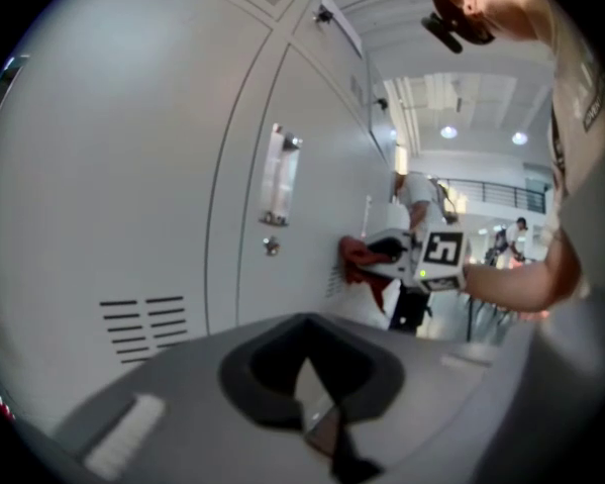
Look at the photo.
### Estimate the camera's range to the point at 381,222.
I'd estimate 52.1 cm.

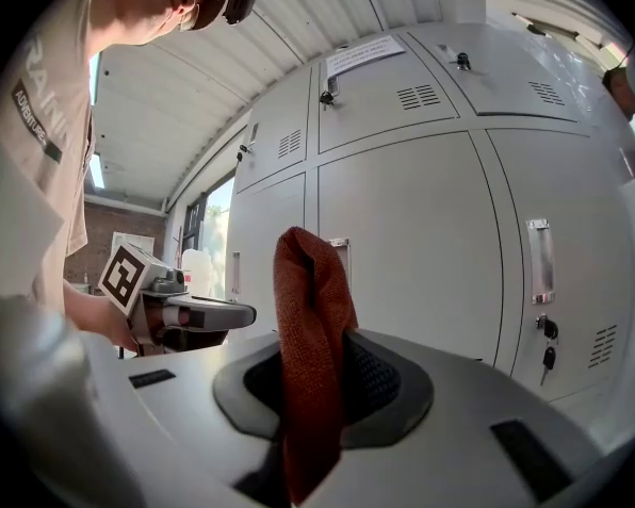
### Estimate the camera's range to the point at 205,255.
I'd estimate 130.5 cm.

